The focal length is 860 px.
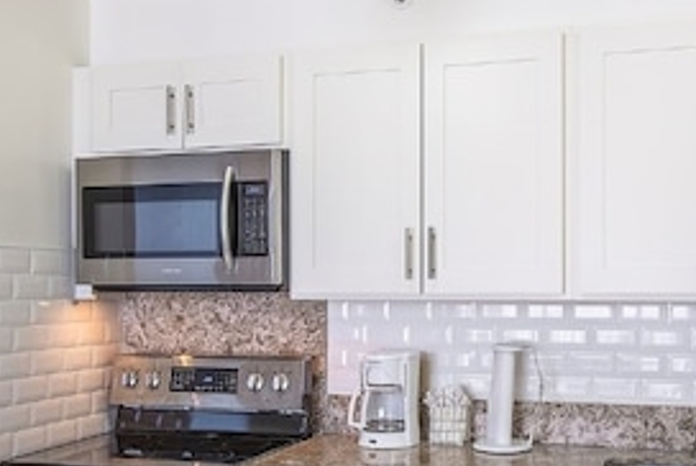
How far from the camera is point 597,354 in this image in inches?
96.7

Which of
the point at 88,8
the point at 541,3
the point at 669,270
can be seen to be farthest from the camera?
the point at 88,8

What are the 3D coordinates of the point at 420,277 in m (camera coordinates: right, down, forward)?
(0.21, 0.13, 2.39)

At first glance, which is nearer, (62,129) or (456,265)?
(456,265)

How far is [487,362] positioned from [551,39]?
956 mm

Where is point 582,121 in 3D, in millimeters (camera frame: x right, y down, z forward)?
(619, -290, 2254)

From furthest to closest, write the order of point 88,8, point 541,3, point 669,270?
point 88,8
point 541,3
point 669,270

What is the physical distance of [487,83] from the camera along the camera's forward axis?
236 centimetres

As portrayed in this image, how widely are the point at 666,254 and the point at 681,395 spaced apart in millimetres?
476

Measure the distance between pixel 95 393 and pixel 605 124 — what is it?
1863mm

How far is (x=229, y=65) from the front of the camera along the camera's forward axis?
266 centimetres

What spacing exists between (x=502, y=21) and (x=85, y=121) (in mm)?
1328

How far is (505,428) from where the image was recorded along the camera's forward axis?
2385 millimetres

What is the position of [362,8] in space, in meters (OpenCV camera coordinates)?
(0.06, -0.68, 2.75)

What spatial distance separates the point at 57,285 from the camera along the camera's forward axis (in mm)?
2833

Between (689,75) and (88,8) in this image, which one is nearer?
(689,75)

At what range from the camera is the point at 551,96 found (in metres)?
2.29

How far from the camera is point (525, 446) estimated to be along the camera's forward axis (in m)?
2.37

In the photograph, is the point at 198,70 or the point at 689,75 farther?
the point at 198,70

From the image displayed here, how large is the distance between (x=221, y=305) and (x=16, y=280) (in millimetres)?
623

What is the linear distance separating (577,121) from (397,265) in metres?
0.62

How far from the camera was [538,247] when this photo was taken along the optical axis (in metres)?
2.27

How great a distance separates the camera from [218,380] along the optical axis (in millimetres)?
2812
